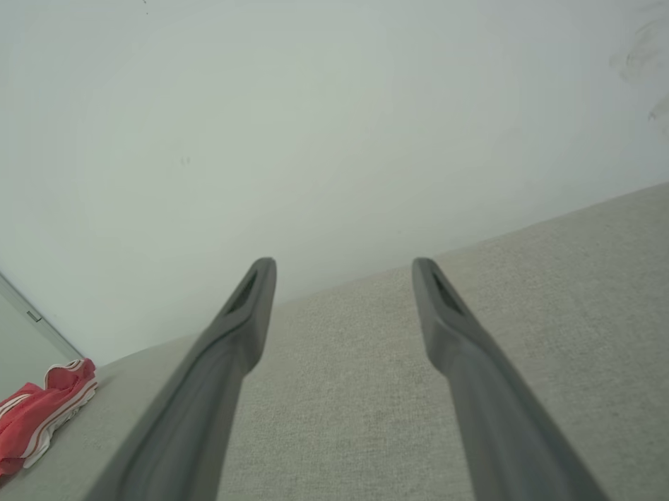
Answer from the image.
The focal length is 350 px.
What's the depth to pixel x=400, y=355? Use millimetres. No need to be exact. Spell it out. Three hundred eleven millimetres.
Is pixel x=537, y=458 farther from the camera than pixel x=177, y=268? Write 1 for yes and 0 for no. 0
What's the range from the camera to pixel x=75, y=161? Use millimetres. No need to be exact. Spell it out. Six hundred eighty millimetres.
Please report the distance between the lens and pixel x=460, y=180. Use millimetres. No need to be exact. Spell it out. Five hundred seventy-eight millimetres.
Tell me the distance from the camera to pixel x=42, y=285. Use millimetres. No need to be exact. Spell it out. Eight hundred sixty millimetres.
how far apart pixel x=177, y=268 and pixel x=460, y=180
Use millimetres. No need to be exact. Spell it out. Six hundred nine millimetres.
